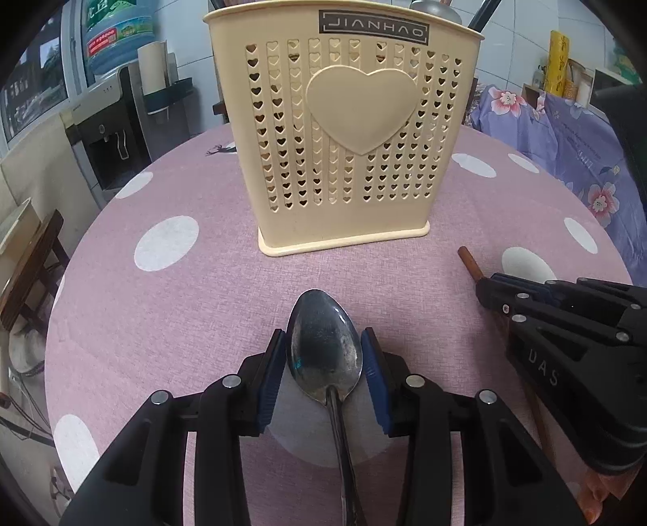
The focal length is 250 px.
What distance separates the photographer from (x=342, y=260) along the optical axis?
16.7 cm

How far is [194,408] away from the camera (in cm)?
6.6

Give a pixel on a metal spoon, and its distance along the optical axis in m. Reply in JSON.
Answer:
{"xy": [323, 344], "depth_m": 0.114}

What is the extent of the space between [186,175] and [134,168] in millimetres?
598

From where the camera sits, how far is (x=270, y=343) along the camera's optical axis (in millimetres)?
104

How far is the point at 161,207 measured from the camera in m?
0.222

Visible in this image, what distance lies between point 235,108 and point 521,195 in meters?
0.333

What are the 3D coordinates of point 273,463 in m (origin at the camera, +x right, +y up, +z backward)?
(-0.024, -0.090, -0.089)

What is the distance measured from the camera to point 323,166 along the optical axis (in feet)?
0.414

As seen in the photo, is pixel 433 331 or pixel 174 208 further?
pixel 174 208

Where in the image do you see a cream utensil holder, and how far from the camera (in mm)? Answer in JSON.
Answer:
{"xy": [344, 134], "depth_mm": 111}

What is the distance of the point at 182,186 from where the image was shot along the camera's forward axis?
0.249 m

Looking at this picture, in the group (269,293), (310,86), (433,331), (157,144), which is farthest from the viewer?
(157,144)

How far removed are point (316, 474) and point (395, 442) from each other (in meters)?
0.040

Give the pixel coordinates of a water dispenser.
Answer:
(113, 134)

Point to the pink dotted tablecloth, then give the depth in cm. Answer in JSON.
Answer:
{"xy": [194, 307], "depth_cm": 14.5}

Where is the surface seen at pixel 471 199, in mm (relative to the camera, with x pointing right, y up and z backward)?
(154, 75, -219)

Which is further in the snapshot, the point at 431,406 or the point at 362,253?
the point at 362,253

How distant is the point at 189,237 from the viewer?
188 mm

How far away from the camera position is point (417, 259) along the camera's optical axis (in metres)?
0.167

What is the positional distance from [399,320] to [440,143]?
0.109 meters
